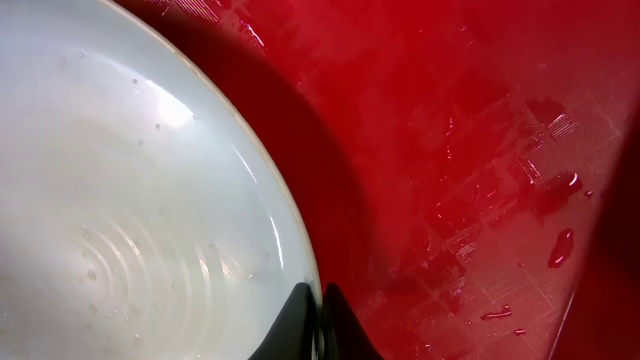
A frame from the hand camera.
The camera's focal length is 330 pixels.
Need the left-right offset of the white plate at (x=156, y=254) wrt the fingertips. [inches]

Left 2 inches

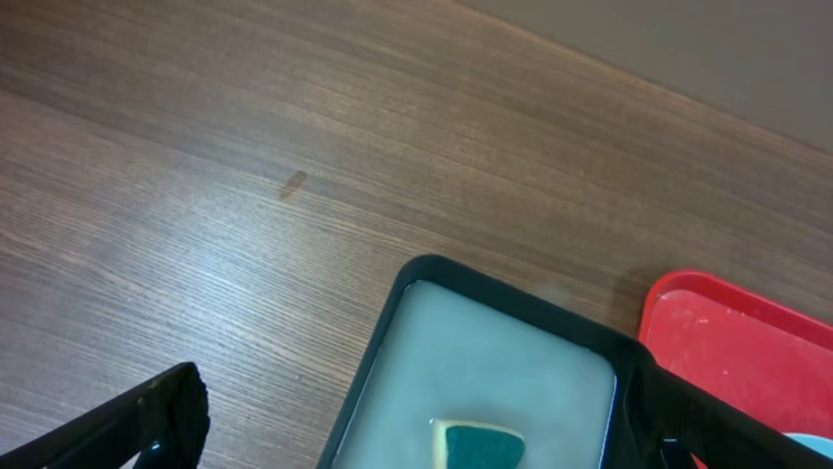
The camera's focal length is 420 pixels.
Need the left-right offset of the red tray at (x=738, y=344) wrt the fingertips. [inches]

Right 10 inches

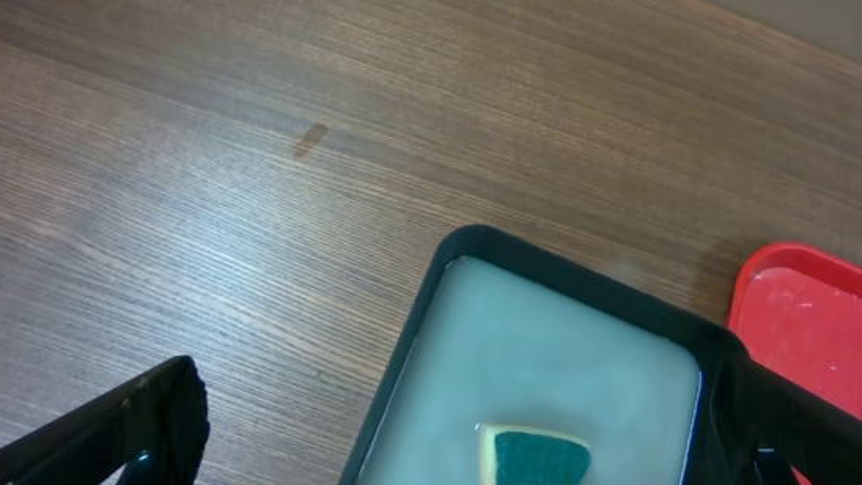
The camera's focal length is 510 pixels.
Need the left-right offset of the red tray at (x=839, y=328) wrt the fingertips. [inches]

Right 10 inches

